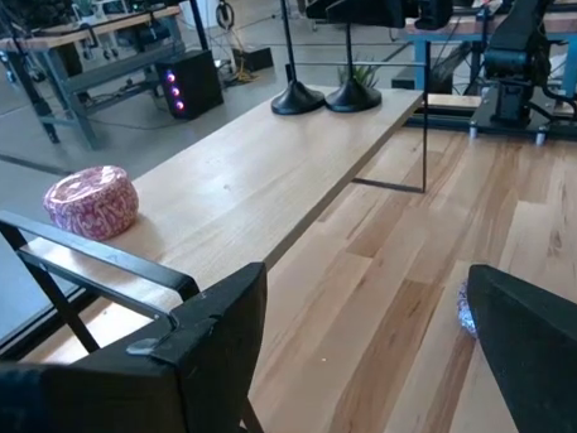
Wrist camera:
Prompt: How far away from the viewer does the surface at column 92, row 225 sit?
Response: 12.4 in

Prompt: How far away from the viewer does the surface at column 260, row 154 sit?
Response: 16.1 in

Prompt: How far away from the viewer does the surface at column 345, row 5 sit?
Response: 15.6 in

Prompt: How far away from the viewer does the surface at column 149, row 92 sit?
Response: 163.9 in

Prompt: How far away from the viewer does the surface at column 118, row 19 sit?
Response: 120.7 in

